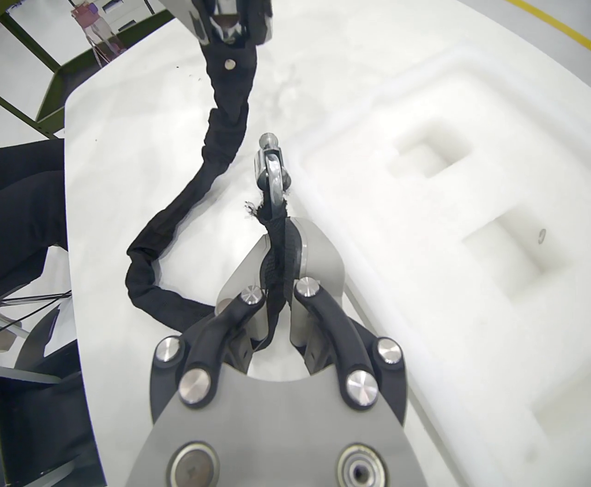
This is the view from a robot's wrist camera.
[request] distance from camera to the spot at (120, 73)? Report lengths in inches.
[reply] 14.0 in.
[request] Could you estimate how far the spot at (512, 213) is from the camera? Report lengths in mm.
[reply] 136 mm.
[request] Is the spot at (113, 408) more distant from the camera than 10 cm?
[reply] Yes.
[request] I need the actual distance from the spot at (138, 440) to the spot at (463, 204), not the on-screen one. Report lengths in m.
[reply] 0.327 m.
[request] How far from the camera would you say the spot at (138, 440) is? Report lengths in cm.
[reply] 18.3 cm.
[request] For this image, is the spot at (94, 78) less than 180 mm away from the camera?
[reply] No.
